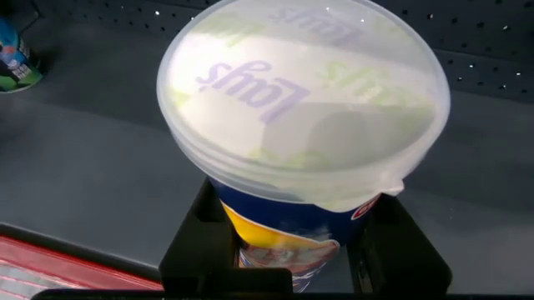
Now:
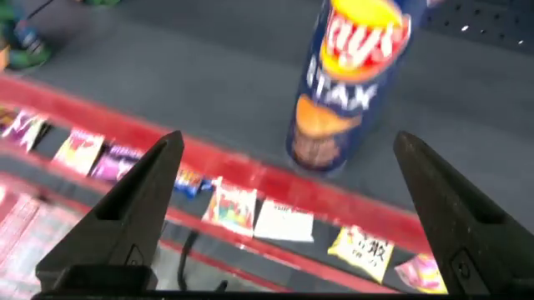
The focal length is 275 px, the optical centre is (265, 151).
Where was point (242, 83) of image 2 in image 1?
[185, 175]
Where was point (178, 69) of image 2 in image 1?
[108, 164]
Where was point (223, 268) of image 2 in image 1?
out of view
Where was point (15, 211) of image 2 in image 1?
out of view
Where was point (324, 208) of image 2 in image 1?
out of view
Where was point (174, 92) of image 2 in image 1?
[102, 198]
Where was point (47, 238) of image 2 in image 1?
out of view
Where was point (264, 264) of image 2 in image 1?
out of view
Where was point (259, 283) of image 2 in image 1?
out of view
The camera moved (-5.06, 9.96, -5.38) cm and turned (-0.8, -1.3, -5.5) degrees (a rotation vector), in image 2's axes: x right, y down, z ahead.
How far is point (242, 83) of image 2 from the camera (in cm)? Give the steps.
Match in image 1: (185, 175)
Lens distortion: small
With the camera's turn undone = (185, 175) rotated by (0.8, 1.3, 5.5) degrees = (190, 164)
Disparity in y = 164 - 83 = 81 px
Pixels from centre = 164 - 151 = 13 px
Depth = (focal length * move down - pixels from centre * move ahead) / disparity = (275 * 9.96 - 13 * (-5.38)) / 81 = (2739 - (-69.94)) / 81 = 2808.94 / 81 = 34.7 cm
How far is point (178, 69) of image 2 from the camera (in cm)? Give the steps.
Match in image 1: (108, 164)
Lens distortion: small
With the camera's turn undone = (108, 164) rotated by (0.8, 1.3, 5.5) degrees = (116, 145)
Disparity in y = 145 - 69 = 76 px
Pixels from centre = 145 - 151 = -6 px
Depth = (focal length * move down - pixels from centre * move ahead) / disparity = (275 * 9.96 - (-6) * (-5.38)) / 76 = (2739 - 32.28) / 76 = 2706.72 / 76 = 35.6 cm
